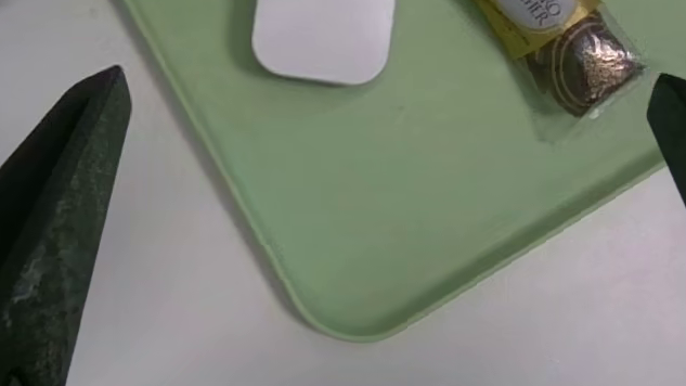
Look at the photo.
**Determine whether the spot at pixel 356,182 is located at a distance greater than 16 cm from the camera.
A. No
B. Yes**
B. Yes

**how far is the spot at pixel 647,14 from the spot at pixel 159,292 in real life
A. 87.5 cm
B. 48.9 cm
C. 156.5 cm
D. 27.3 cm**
D. 27.3 cm

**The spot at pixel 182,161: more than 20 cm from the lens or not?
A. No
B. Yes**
B. Yes

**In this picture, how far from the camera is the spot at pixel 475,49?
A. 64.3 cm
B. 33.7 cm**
B. 33.7 cm

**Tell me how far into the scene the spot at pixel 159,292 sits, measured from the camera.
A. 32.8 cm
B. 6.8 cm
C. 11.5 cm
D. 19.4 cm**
A. 32.8 cm

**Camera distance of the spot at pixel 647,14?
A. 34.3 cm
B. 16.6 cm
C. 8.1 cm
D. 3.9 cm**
A. 34.3 cm

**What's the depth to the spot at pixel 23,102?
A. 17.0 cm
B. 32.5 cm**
B. 32.5 cm

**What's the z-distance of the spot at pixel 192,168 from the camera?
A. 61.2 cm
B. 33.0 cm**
B. 33.0 cm

